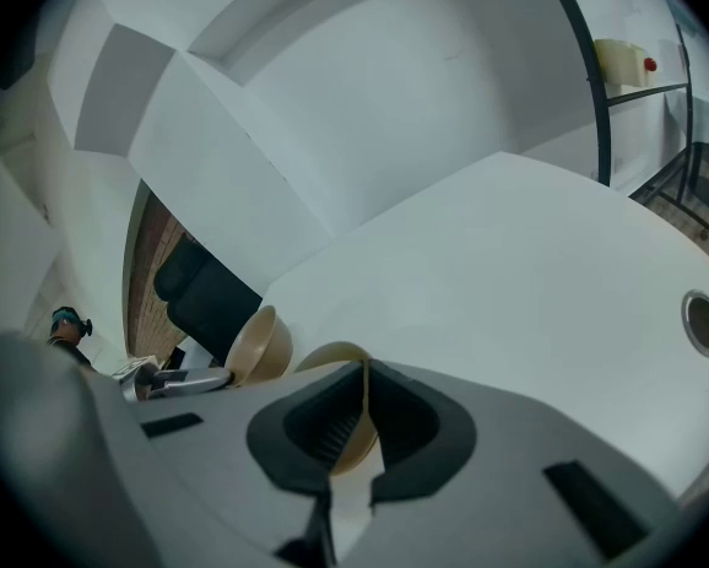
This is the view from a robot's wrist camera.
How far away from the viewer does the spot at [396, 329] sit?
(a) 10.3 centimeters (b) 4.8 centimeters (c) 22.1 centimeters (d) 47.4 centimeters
(c) 22.1 centimeters
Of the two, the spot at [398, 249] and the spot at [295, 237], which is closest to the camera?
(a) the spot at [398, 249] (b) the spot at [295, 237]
(a) the spot at [398, 249]
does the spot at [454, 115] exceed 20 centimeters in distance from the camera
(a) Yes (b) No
(a) Yes
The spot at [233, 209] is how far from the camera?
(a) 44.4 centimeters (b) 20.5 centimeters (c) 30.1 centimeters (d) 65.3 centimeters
(a) 44.4 centimeters
